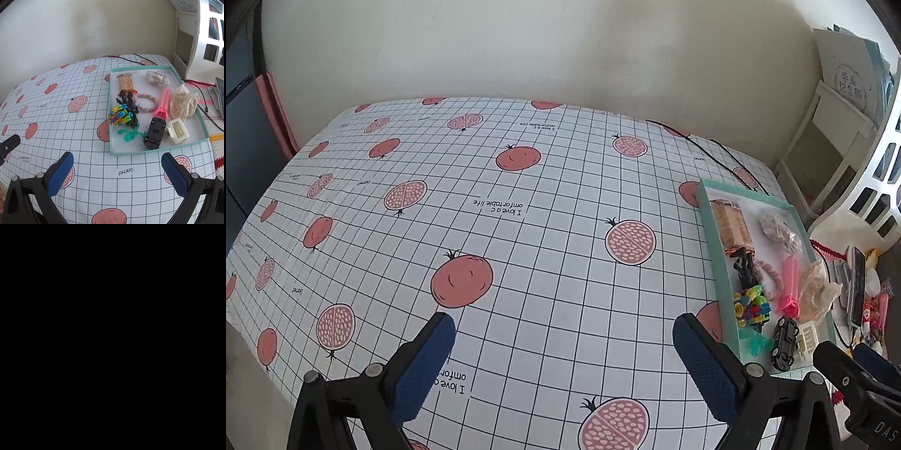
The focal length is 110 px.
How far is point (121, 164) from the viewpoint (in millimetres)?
199

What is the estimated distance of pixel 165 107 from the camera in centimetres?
23.4

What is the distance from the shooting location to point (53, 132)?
0.903 ft

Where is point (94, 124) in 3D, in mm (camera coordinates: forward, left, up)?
(271, 46, -31)

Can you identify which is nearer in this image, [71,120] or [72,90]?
[71,120]

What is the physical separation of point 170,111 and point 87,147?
0.725 ft

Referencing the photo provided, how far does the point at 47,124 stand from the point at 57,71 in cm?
38.4

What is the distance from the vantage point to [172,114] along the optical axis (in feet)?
0.772

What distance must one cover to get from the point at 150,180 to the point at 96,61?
539 mm

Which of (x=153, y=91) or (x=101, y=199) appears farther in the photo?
(x=153, y=91)

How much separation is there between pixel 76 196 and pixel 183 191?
21.3 cm

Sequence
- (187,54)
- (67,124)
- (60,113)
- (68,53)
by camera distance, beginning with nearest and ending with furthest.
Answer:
1. (67,124)
2. (60,113)
3. (187,54)
4. (68,53)

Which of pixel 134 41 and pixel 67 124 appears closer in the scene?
pixel 67 124

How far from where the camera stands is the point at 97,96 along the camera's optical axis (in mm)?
332

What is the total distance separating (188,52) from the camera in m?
0.437

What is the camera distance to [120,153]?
0.624 feet

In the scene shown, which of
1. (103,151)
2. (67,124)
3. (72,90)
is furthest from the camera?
(72,90)

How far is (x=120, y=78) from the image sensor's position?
1.078 feet

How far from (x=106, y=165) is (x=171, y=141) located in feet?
0.506

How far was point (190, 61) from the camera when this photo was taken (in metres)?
0.267

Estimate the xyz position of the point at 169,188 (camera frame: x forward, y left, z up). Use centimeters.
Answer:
(14.6, -11.5, -15.1)

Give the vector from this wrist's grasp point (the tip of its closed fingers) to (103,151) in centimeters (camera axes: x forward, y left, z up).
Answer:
(9.7, 2.4, -3.8)

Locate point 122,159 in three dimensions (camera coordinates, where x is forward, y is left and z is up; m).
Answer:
(0.206, -0.020, -0.098)

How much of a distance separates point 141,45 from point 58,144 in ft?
2.058

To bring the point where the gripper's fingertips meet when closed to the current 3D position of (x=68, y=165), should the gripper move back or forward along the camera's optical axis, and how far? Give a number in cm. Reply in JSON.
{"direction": "back", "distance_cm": 3.5}

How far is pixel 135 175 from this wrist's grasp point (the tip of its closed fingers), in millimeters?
103

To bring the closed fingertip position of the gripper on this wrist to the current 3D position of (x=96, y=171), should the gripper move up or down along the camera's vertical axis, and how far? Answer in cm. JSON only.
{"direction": "down", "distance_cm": 7.5}
